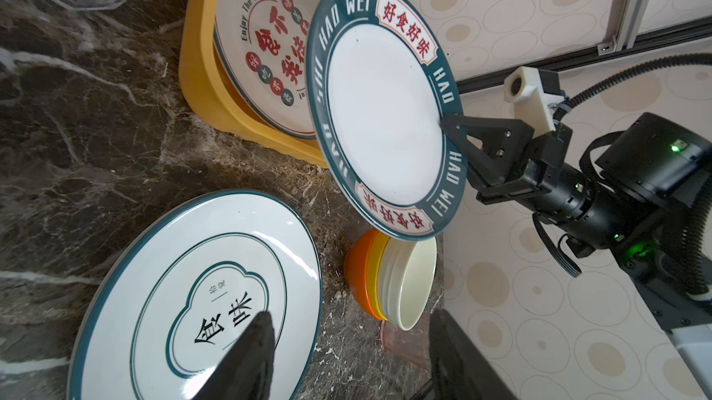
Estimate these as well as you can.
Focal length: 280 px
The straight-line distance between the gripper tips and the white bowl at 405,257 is 23 cm.
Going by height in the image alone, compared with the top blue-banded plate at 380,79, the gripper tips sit lower.
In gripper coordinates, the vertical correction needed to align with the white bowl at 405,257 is 14 cm down.
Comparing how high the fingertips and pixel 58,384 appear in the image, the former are higher.
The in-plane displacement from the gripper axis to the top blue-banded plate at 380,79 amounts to 3 cm right and 4 cm up.
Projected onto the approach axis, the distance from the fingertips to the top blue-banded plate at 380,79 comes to 19 cm.
